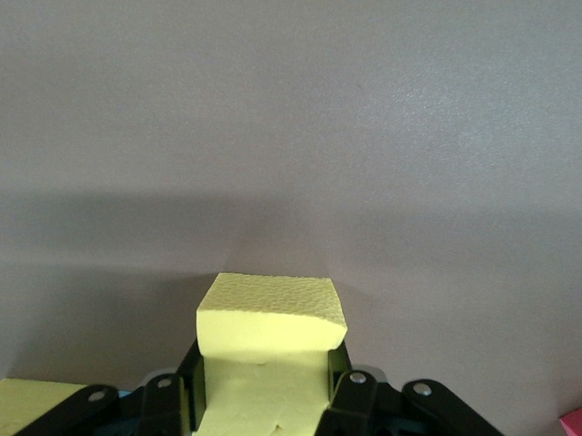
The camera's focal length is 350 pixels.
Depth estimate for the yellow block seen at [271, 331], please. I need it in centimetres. around 13.6 cm
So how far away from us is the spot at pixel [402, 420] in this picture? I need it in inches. around 4.0 in
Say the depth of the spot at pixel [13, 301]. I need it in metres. around 0.194 m
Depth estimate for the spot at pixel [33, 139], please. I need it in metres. around 0.180 m
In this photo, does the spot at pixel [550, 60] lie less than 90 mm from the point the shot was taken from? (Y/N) N
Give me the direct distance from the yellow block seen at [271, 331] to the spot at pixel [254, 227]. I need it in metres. around 0.064 m
